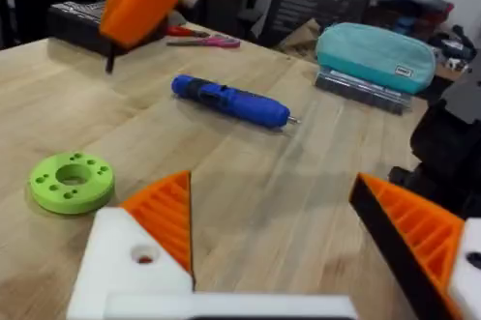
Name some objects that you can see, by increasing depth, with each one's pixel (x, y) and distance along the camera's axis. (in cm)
- green plastic ring: [63, 183]; 40.2 cm
- blue electric screwdriver: [255, 108]; 56.8 cm
- black box: [75, 23]; 69.9 cm
- teal pencil case: [389, 59]; 74.8 cm
- red pliers: [173, 31]; 88.0 cm
- pink scissors: [220, 41]; 88.1 cm
- brown paper bag: [301, 43]; 151.4 cm

